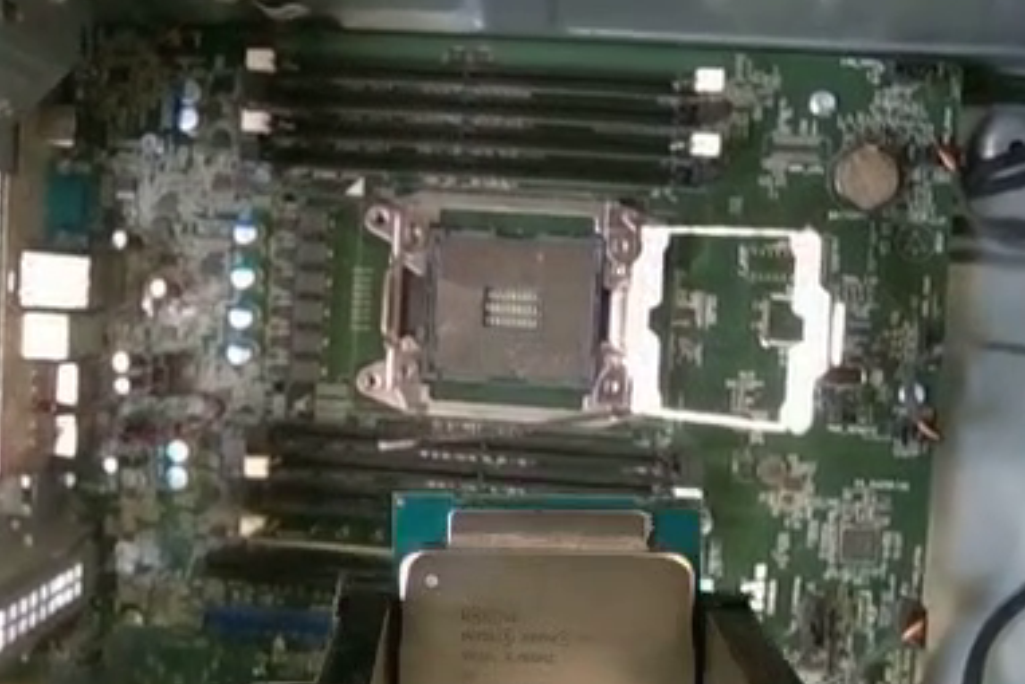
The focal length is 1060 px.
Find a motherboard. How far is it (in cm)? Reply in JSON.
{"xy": [470, 266], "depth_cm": 36.2}
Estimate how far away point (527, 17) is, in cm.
33.5
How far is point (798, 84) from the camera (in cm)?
35.3
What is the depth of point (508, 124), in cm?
36.0
